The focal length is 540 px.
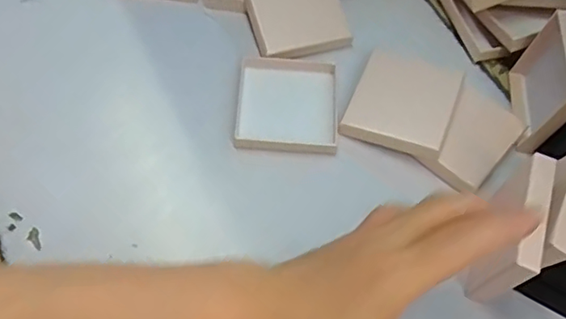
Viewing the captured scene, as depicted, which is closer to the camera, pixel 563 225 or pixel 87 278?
pixel 87 278

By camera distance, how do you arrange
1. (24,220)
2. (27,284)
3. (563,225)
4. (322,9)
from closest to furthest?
(27,284) < (563,225) < (24,220) < (322,9)

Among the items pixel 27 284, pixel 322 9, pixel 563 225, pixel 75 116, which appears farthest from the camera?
pixel 322 9

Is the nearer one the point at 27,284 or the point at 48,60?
the point at 27,284

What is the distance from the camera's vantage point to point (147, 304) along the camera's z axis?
24.9 cm

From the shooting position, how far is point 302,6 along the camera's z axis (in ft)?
1.459

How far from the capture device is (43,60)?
0.413 metres

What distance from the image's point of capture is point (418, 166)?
1.295ft

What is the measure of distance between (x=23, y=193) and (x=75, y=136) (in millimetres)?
54

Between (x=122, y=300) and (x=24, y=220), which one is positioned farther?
(x=24, y=220)

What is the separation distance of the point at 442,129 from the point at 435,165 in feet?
0.086

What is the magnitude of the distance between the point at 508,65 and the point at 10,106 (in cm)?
39.0

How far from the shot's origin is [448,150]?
0.391 meters

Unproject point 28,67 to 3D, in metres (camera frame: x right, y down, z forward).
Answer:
(-0.193, -0.070, 0.410)

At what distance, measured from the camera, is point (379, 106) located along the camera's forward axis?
0.405 metres

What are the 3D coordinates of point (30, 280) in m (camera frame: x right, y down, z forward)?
(-0.114, 0.055, 0.245)

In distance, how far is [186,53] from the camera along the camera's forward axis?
43.1cm

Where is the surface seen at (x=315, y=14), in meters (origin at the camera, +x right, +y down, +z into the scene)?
(0.027, -0.119, 0.445)

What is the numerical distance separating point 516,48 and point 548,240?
18.5 centimetres

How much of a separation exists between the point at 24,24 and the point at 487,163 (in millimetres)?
370

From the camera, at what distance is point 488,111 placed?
0.404 m

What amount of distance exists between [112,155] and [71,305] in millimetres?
163

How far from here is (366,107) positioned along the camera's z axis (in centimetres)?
40.5
